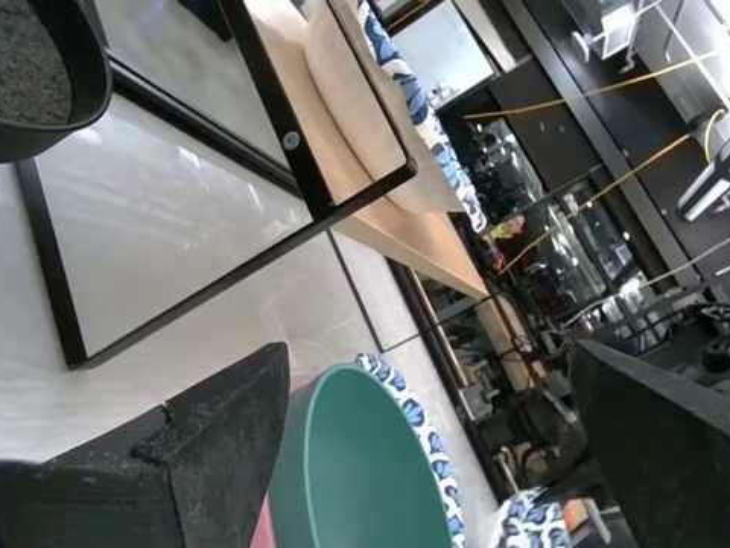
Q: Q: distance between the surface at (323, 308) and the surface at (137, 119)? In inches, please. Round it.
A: 10 inches
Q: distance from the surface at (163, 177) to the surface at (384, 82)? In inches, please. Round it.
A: 9 inches
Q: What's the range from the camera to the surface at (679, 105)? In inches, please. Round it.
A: 121 inches
